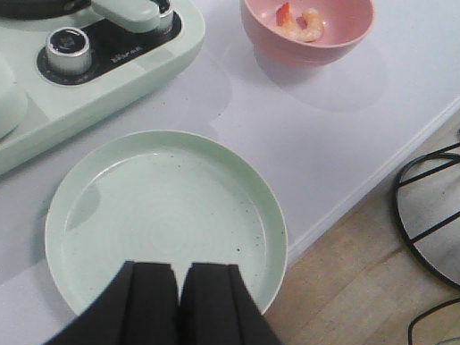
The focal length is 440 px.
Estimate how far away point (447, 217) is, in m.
1.421
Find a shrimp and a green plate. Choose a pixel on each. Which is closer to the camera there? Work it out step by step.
Shrimp: pixel (287, 27), depth ≈ 47.9 cm
Green plate: pixel (168, 197), depth ≈ 37.0 cm
Depths: 37.0 < 47.9
Closer to the camera: green plate
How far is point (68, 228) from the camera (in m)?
0.343
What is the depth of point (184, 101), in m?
0.429
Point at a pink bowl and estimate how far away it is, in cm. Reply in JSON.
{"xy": [348, 18], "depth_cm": 46.4}
